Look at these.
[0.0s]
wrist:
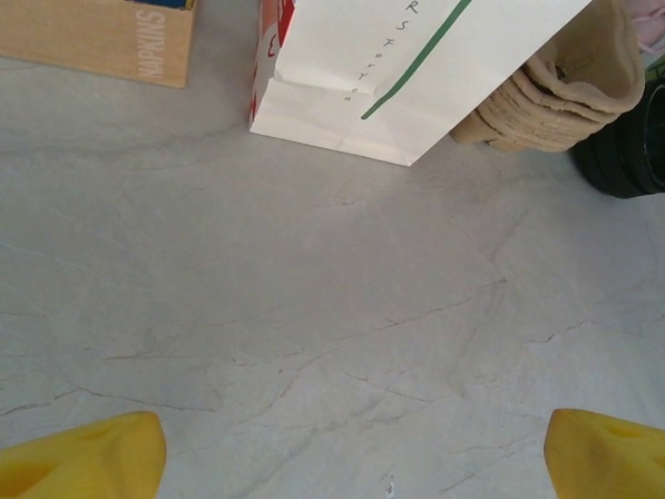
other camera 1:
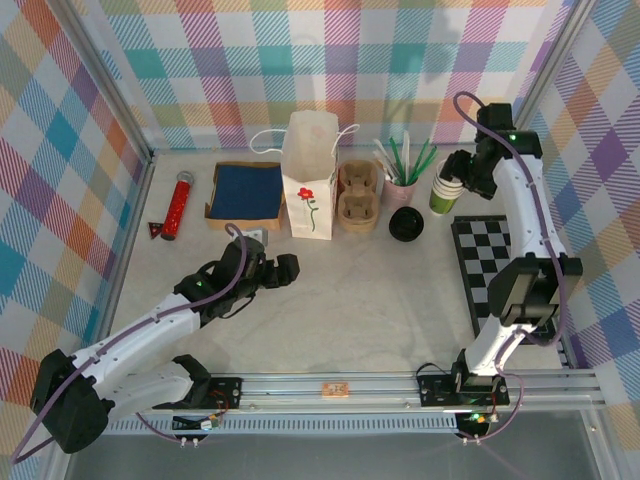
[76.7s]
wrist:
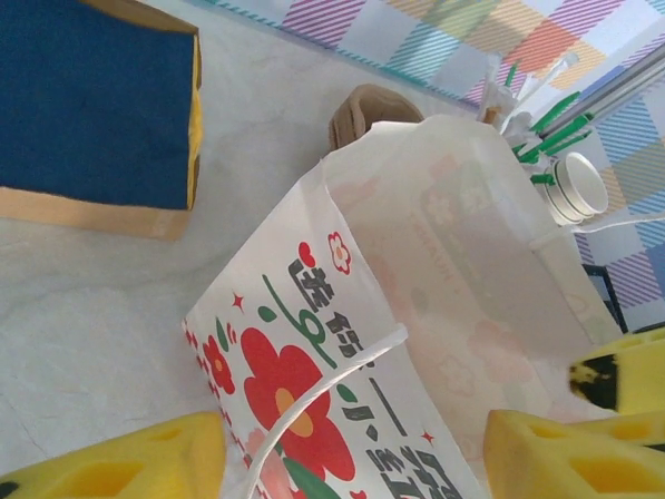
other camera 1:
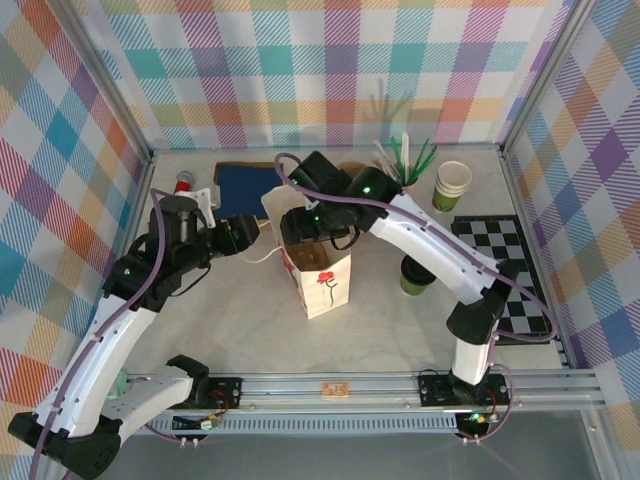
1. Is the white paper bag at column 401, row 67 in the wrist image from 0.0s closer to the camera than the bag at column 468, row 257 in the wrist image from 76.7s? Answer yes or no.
Yes.
